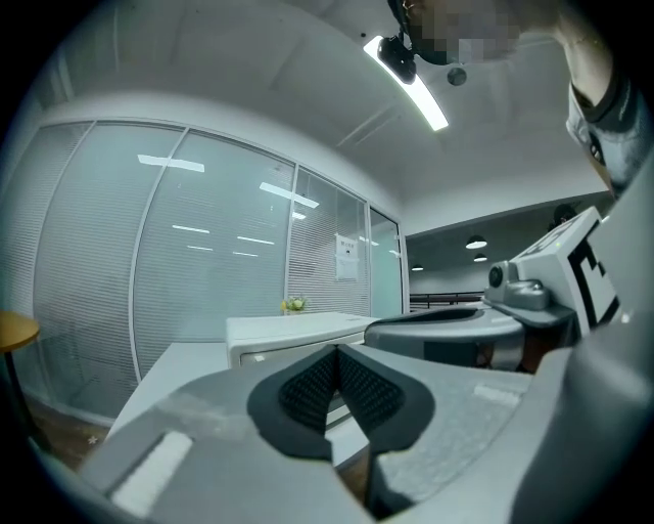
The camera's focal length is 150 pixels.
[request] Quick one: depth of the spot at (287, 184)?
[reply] Approx. 1.30 m.
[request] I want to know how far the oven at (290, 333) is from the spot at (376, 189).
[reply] Approx. 2.45 m.
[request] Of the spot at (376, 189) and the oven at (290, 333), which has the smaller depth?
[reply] The oven at (290, 333).
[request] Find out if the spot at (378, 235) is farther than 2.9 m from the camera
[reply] No.
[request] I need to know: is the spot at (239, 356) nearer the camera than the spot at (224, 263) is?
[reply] Yes.
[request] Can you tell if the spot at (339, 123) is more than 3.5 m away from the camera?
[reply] No.
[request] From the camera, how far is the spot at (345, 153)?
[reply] Approx. 1.90 m.
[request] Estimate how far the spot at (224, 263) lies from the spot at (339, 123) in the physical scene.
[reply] Approx. 2.36 m.
